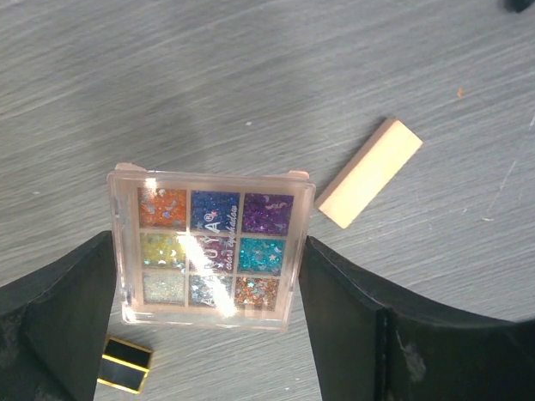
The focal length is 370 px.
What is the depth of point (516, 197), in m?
0.258
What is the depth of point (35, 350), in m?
0.079
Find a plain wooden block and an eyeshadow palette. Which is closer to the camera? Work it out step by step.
Plain wooden block: pixel (392, 143), depth ≈ 23.5 cm
Eyeshadow palette: pixel (210, 228), depth ≈ 14.0 cm
Depths: 14.0 < 23.5
Answer: eyeshadow palette
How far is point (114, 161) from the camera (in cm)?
25.2
